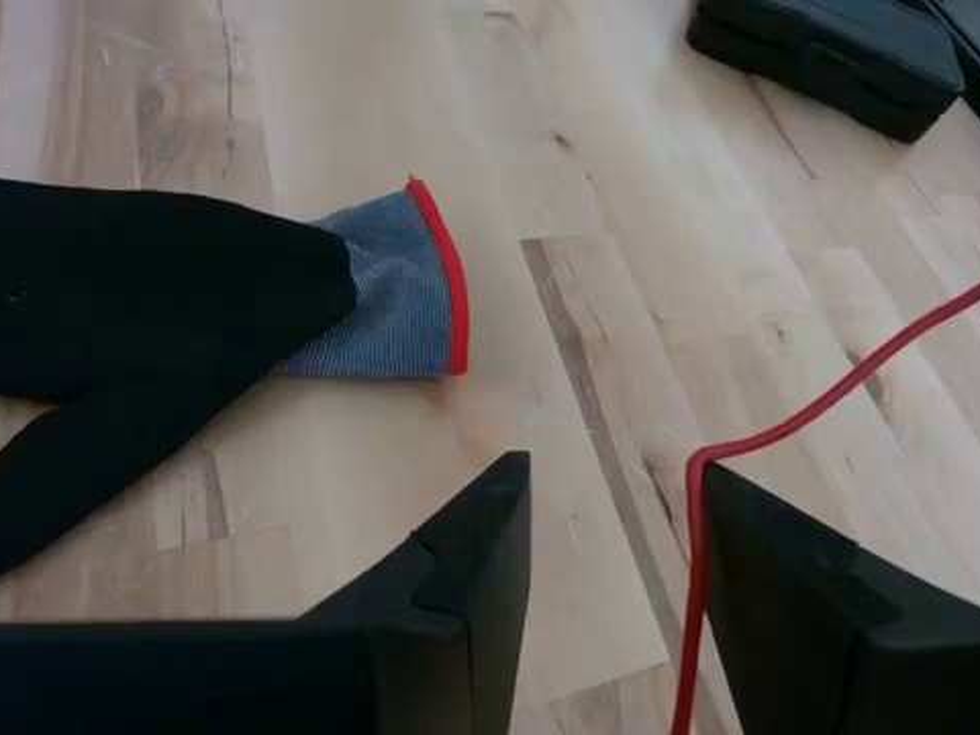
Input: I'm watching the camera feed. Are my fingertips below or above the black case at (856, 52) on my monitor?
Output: The fingertips appear below the black case at (856, 52) in the image.
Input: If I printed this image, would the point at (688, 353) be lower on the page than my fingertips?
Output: No.
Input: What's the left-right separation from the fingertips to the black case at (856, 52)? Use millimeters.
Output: 158 millimetres right, roughly.
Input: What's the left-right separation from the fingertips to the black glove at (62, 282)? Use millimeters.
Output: 157 millimetres left, roughly.
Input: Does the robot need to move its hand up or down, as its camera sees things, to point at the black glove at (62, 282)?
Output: Shift up, then it points at the black glove at (62, 282).
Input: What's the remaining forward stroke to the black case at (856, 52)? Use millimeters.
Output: The black case at (856, 52) is 308 millimetres ahead.
